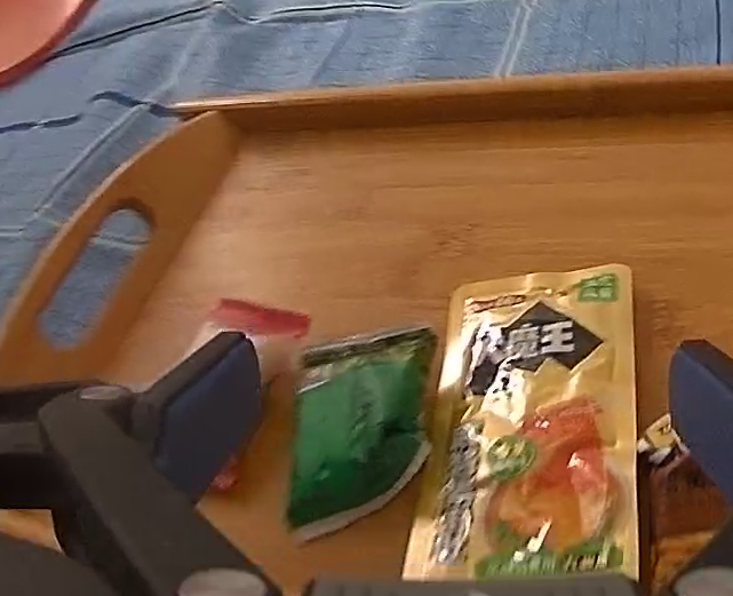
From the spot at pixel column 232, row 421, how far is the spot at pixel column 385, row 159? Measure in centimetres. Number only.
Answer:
26.2
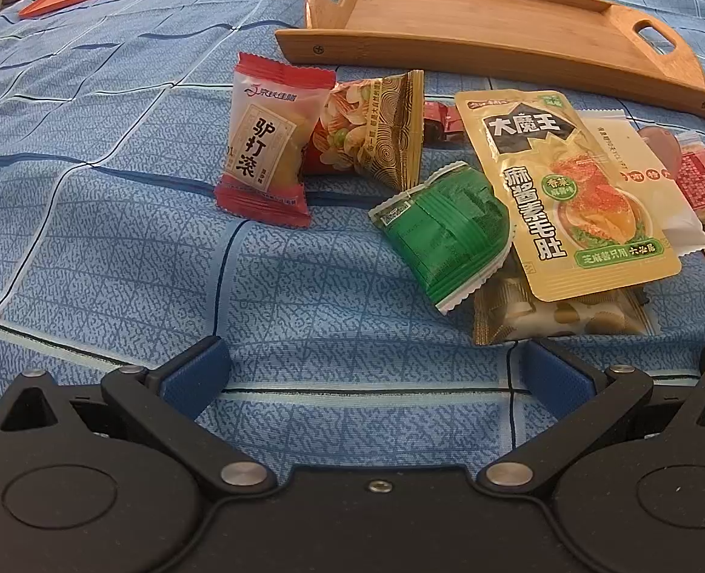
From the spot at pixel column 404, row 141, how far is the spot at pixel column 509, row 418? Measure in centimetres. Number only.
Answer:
13.1
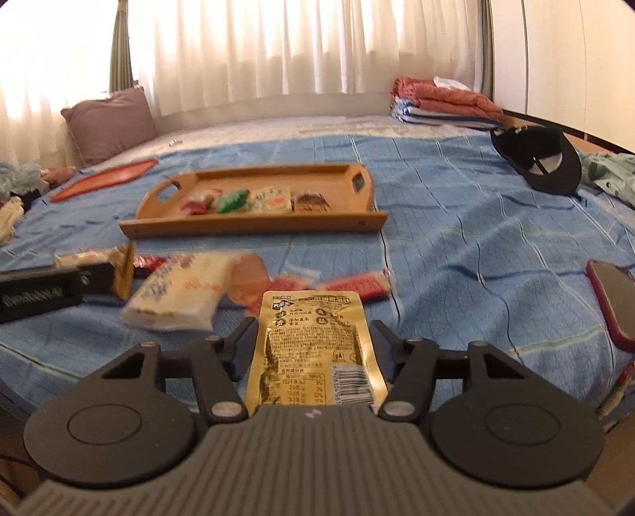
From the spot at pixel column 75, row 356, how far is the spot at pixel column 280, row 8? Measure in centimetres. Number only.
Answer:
184.1
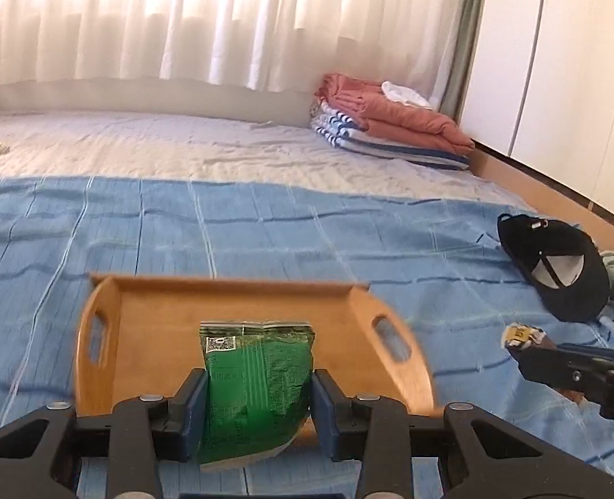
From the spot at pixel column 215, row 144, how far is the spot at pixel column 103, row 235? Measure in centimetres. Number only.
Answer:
69.1
